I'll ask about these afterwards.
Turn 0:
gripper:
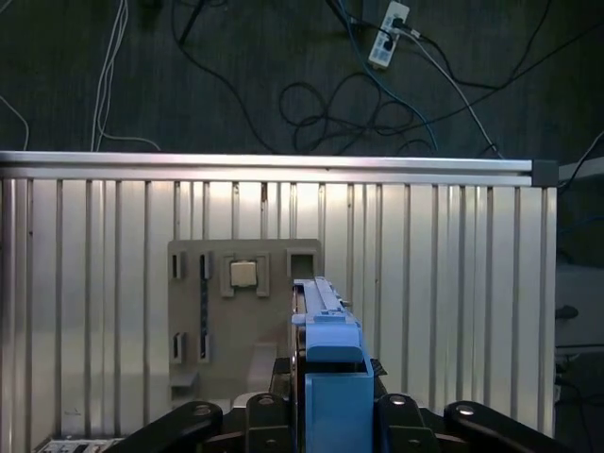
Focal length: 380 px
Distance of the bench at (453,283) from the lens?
20.7in
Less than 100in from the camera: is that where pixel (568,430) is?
yes
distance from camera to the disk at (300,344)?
4.9in
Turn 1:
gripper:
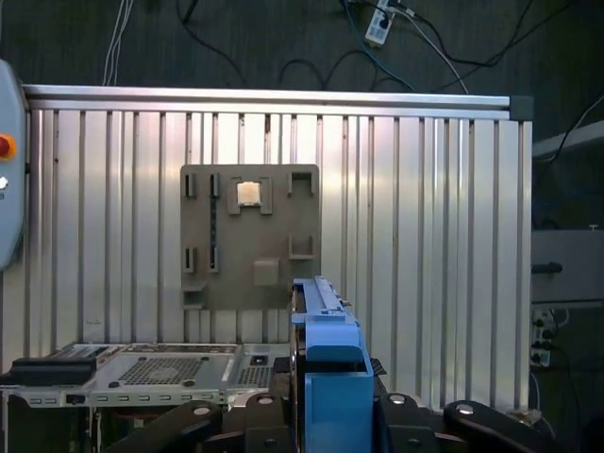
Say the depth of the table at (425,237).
22.8in
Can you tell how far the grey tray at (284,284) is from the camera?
22.4in
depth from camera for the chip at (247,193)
21.6in
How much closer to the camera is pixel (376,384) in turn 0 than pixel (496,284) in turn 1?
18.1in
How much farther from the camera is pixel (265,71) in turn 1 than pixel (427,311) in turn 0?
35.0in
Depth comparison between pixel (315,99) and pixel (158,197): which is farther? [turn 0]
pixel (315,99)
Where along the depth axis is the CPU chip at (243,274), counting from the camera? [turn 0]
19.5in
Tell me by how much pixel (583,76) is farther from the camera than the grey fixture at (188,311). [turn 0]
35.3in
